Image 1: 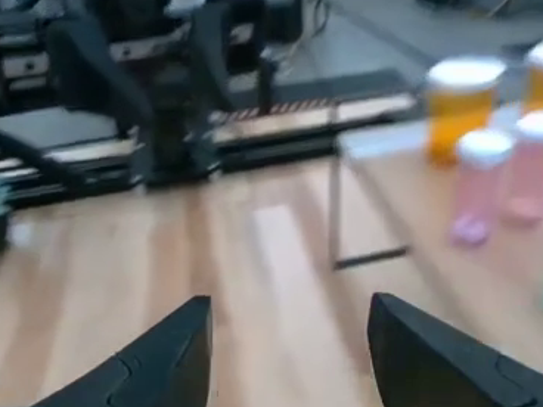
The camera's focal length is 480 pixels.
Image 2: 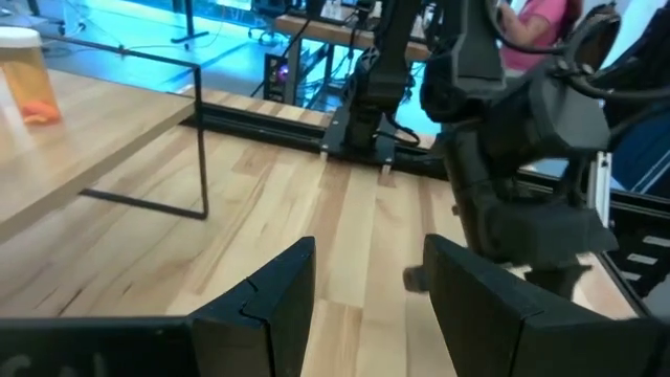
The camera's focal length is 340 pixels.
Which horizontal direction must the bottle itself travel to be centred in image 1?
left
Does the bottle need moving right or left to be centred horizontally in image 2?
right
